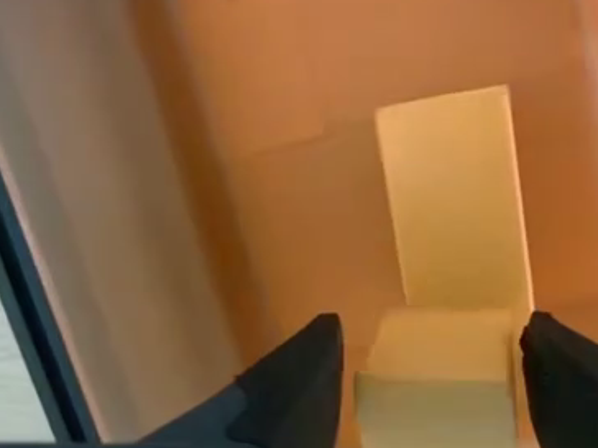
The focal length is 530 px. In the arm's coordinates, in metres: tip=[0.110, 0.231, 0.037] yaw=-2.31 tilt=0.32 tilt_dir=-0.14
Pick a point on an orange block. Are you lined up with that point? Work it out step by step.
Orange block: pixel (436, 419)
Where the gripper would land: (428, 344)
Error right in the picture ≈ 0.003 m
Error up in the picture ≈ -0.012 m
Picture right, in the arm's axes = (cos(yaw), sin(yaw)) = (cos(-2.31), sin(-2.31)) = (-0.674, -0.739)
Picture up, in the arm's axes = (-sin(yaw), cos(yaw)) = (0.739, -0.674)
Move = error right × picture right + error up × picture up = 0.003 × (-0.674, -0.739) + (-0.012) × (0.739, -0.674) = (-0.011, 0.006) m
Goal = tip + move = (0.110, 0.231) + (-0.011, 0.006) = (0.099, 0.237) m
Length of the move = √((-0.011)² + 0.006²) = 0.013 m
Lined up (within 0.02 m)? 0.013 < 0.02, so yes
